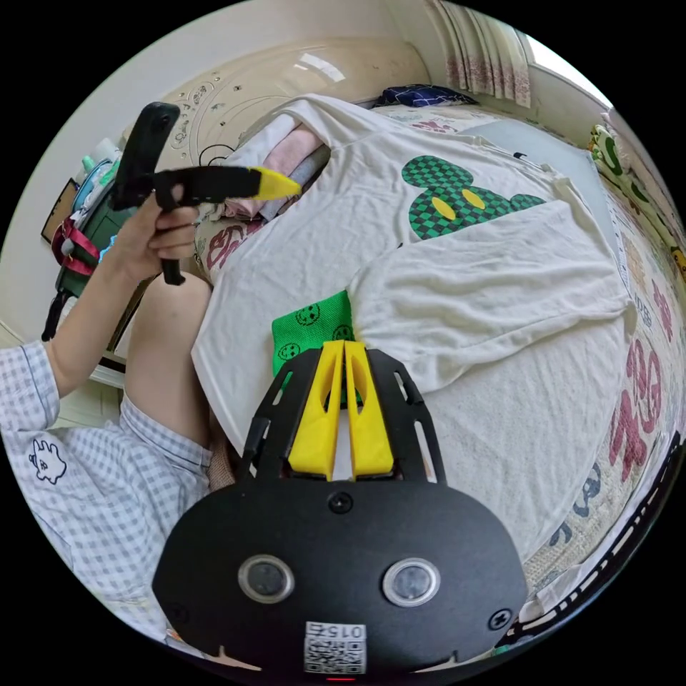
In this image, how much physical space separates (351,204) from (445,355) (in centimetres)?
36.8

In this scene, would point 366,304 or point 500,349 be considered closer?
point 500,349

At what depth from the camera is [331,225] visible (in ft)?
1.189

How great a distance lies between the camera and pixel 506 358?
197 mm

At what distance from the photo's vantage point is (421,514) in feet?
0.131

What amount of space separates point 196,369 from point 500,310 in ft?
1.708

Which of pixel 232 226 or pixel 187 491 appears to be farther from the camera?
pixel 232 226

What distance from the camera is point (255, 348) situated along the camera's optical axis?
1.019 ft

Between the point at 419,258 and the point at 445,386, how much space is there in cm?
19.0

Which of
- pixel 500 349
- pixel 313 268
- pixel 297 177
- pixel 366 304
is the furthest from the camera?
pixel 297 177

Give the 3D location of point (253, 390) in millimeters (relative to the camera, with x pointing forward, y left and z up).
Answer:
(285, 133, -64)

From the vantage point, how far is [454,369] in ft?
0.690

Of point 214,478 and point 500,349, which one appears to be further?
point 214,478

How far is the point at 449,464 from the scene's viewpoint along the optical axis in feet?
0.602

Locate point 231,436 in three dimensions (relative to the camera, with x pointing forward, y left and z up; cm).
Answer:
(26.9, 17.1, -13.8)

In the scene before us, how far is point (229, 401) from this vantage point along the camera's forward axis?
0.292 m

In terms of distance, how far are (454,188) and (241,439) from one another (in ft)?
2.039

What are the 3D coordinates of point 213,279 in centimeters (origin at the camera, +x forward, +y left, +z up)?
(46.8, 34.9, 19.0)

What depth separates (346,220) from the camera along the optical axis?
1.164ft

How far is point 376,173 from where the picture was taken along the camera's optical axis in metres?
0.385

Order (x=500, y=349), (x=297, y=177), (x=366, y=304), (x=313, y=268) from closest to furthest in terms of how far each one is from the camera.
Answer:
(x=500, y=349) → (x=366, y=304) → (x=313, y=268) → (x=297, y=177)

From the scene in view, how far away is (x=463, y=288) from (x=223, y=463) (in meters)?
0.737

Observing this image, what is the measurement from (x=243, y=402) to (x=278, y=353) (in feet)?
0.342
